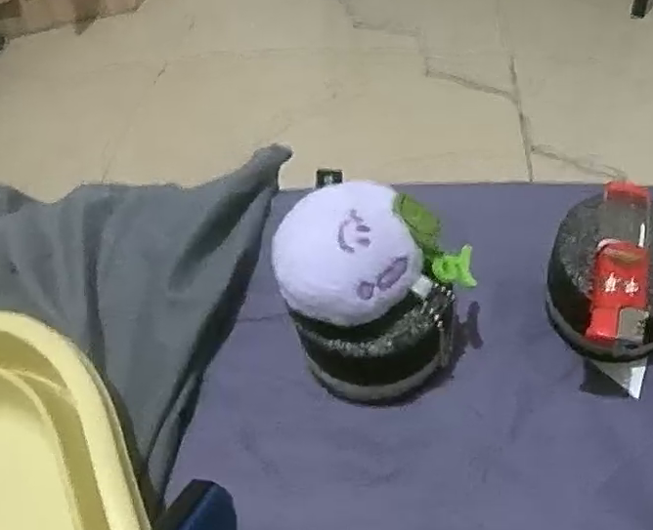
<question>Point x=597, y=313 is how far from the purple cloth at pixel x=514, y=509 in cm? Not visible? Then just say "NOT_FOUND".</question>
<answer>9.1</answer>
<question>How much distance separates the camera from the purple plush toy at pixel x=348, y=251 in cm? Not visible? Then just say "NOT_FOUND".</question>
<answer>19.1</answer>
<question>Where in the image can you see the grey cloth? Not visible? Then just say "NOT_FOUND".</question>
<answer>x=102, y=266</answer>
